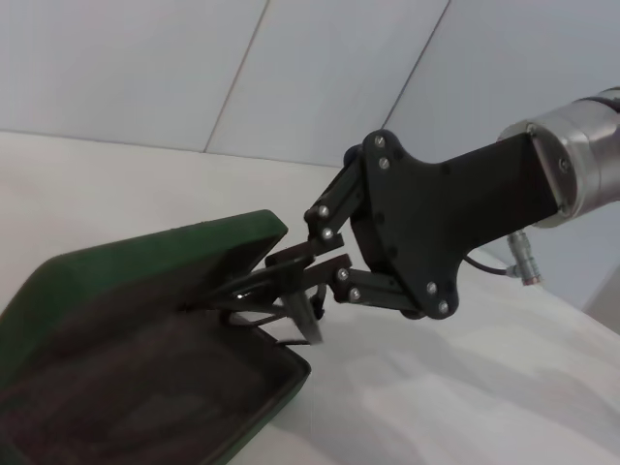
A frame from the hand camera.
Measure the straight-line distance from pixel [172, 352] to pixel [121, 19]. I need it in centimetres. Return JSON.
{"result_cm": 29.5}

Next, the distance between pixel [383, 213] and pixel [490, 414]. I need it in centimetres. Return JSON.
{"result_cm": 22.7}

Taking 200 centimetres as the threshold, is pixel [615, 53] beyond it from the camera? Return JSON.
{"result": false}

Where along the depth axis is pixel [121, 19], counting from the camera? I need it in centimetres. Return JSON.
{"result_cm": 45.9}

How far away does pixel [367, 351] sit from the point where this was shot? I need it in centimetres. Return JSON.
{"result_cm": 40.5}

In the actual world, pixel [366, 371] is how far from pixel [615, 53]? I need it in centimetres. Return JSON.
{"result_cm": 60.5}

